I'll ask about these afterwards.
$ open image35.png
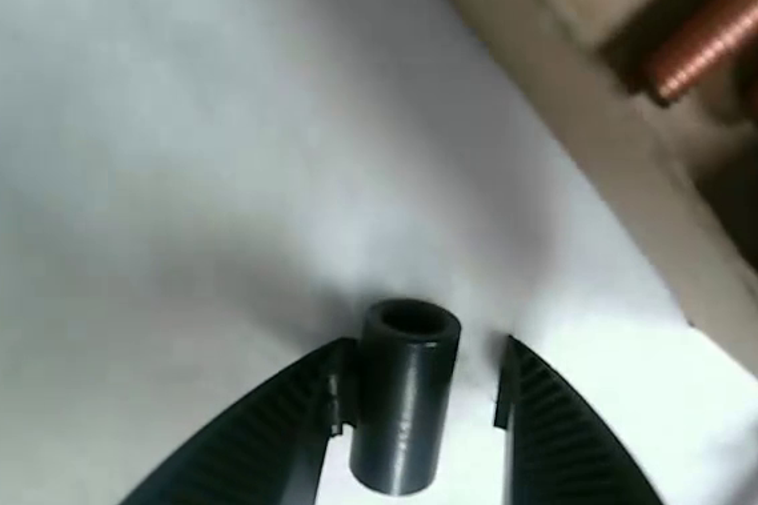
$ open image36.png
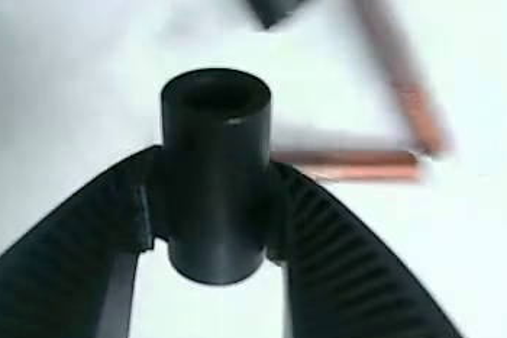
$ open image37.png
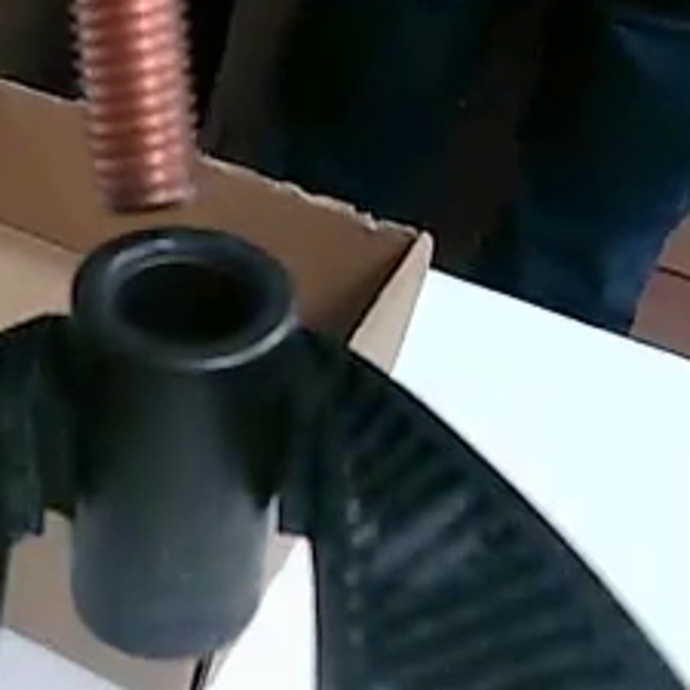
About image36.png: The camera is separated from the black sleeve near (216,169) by 12 cm.
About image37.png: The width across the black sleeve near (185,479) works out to 2 cm.
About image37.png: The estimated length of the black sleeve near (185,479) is 4 cm.
